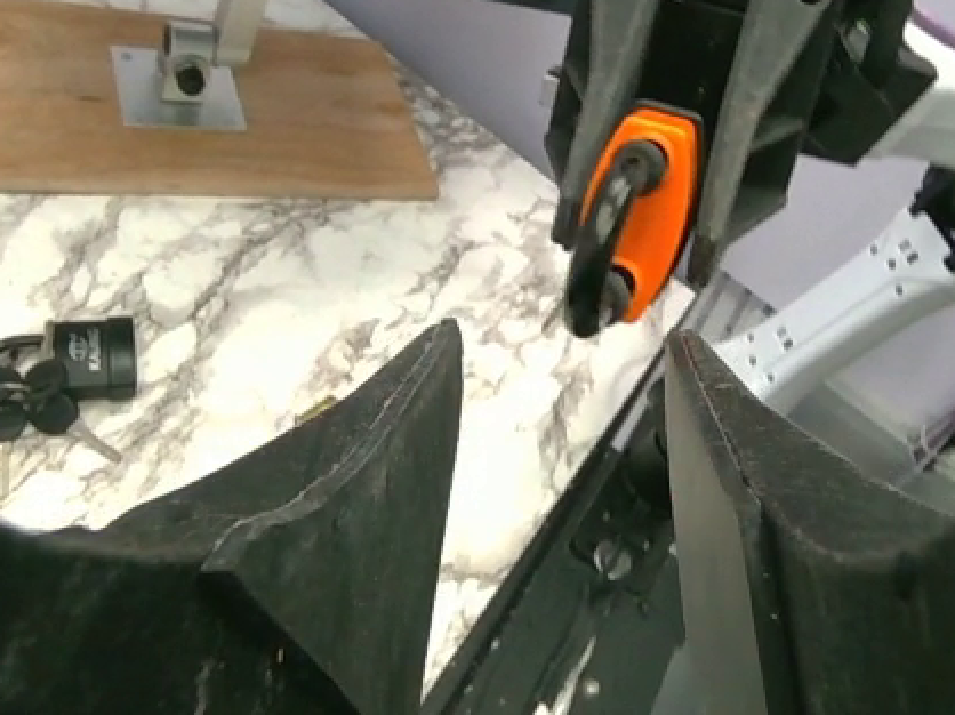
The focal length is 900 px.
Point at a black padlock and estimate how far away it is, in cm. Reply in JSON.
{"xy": [97, 352], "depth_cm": 58.6}
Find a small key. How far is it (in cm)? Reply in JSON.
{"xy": [55, 414], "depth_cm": 56.1}
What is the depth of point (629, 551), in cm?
70.3
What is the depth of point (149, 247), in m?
0.686
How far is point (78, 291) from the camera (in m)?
0.636
